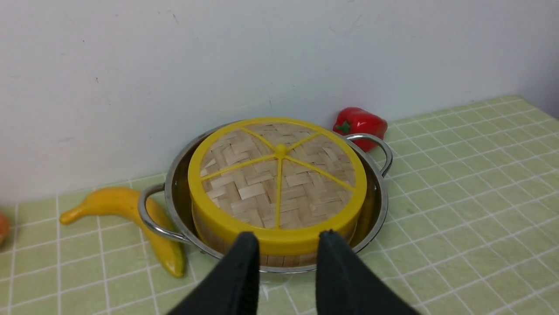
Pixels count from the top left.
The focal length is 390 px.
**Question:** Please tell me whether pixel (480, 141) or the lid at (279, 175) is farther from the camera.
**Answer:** That's pixel (480, 141).

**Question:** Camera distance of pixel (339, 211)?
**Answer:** The camera is 442 mm from pixel (339, 211).

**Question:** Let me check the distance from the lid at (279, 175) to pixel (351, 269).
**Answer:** approx 360 mm

